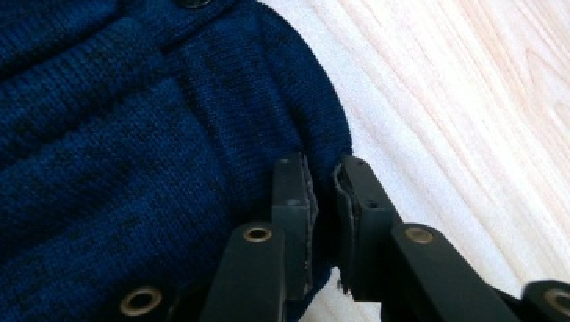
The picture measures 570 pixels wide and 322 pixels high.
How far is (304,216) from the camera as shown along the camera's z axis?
0.239ft

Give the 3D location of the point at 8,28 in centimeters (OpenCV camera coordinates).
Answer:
(-6.5, -3.1, 8.0)

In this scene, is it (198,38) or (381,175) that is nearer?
(198,38)

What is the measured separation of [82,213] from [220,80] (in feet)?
0.15

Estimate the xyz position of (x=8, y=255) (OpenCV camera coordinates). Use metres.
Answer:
(-0.064, 0.022, 0.079)

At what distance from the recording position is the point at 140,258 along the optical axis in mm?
72

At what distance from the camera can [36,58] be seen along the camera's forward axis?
81 mm

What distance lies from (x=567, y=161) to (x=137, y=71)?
0.547 feet

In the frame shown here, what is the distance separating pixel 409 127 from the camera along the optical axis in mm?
129

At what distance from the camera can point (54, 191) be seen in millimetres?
79

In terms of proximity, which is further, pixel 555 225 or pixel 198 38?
pixel 555 225

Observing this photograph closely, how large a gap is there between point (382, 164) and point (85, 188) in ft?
0.31

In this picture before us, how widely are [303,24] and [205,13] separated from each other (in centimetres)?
4.3

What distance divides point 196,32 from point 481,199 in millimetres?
119

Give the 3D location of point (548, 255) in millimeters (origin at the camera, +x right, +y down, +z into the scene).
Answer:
(105, 38, 132)

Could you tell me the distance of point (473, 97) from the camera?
13.6 centimetres

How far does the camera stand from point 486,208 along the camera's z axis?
0.428 ft

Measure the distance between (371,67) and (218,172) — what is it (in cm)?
8.0

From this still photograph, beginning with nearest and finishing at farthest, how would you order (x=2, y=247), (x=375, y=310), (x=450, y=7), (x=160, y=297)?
(x=160, y=297) < (x=2, y=247) < (x=375, y=310) < (x=450, y=7)

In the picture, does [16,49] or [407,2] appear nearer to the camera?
[16,49]

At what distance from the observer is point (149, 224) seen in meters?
0.08

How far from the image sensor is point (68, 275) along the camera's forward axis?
77 mm

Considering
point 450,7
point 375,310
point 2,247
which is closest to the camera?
point 2,247
